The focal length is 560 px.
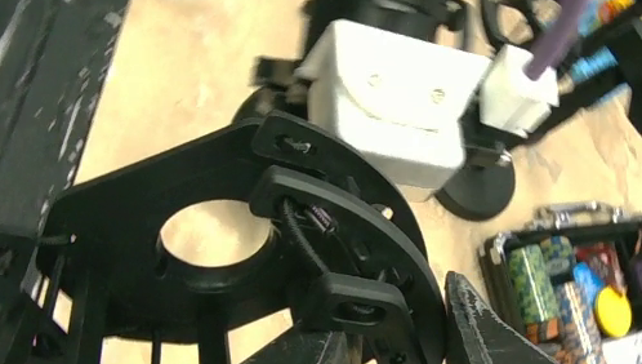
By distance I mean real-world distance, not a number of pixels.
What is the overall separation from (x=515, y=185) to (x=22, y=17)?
44.1 cm

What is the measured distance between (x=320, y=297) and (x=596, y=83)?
37.5cm

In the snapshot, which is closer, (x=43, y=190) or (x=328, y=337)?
(x=328, y=337)

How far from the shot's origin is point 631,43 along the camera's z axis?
0.36 m

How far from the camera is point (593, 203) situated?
1.986ft

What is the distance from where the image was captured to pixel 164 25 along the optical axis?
48.3 cm

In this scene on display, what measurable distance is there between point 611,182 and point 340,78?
60.3 centimetres

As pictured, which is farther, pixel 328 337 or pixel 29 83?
pixel 29 83

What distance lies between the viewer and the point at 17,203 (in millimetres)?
384

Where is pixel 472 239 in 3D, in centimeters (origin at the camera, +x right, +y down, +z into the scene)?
(14.7, 5.5, 52.6)

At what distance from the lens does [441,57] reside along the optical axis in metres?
0.17

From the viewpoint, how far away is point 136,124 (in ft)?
1.44

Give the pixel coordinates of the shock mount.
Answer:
(121,205)

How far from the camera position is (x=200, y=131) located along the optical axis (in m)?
0.46

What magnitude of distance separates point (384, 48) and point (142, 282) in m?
0.09

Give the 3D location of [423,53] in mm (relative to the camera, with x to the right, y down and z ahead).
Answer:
(32, -39, 172)

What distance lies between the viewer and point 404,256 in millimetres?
117
